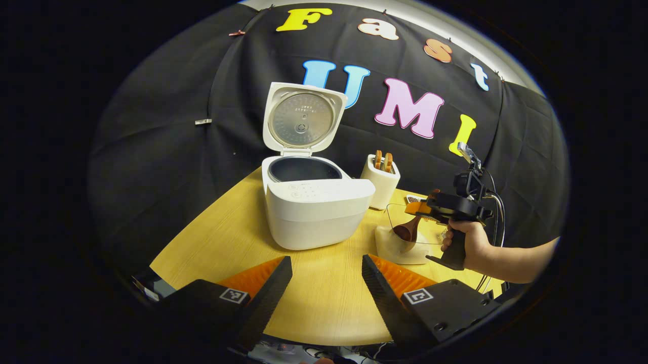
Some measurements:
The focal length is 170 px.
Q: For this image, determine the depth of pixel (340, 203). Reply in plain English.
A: Roughly 292 millimetres.
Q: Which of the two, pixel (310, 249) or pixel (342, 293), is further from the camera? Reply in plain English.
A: Pixel (310, 249) is the more distant one.
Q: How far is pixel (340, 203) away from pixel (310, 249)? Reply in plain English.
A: Straight line: 172 millimetres.
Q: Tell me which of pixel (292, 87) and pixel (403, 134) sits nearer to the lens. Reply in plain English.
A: Looks like pixel (292, 87).
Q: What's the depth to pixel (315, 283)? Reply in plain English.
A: It's about 280 millimetres away.
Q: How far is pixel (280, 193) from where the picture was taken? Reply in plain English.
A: About 262 millimetres.
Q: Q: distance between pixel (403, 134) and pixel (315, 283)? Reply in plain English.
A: Best guess: 798 millimetres.
